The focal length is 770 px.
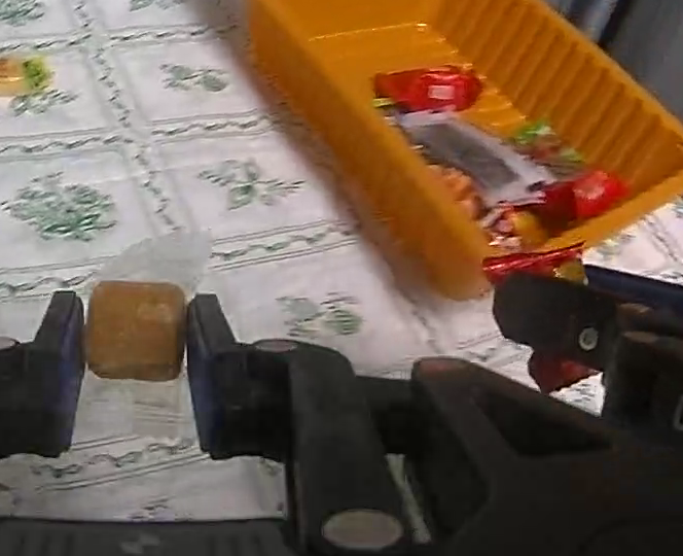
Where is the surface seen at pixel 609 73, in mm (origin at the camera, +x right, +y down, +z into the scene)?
(181, -122, 472)

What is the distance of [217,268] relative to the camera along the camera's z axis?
36.0cm

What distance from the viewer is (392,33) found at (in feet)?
1.79

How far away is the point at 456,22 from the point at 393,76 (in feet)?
0.33

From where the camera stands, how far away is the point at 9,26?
1.382 feet

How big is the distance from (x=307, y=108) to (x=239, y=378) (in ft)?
1.13

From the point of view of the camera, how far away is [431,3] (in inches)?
21.91

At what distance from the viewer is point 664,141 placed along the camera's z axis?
45.2 cm

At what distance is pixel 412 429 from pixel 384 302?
0.921ft

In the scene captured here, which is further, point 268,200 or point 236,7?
point 236,7

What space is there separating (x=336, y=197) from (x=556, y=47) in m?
0.20

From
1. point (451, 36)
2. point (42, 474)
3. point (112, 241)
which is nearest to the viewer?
point (42, 474)

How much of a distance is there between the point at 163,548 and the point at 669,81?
1.52 m

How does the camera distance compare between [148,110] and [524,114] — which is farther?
[524,114]

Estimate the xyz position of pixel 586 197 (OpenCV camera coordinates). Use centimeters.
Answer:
(14.2, -4.0, 42.4)

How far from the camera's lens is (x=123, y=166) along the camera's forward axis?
382 mm

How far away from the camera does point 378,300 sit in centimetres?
38.0

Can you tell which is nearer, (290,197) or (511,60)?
(290,197)

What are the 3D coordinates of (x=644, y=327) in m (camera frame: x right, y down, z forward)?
(0.069, 0.014, 0.164)

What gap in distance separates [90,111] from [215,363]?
0.33 m

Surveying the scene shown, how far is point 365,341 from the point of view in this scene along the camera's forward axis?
0.36 meters

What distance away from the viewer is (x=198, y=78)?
44.5 cm

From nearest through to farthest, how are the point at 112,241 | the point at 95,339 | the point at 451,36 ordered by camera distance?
1. the point at 95,339
2. the point at 112,241
3. the point at 451,36
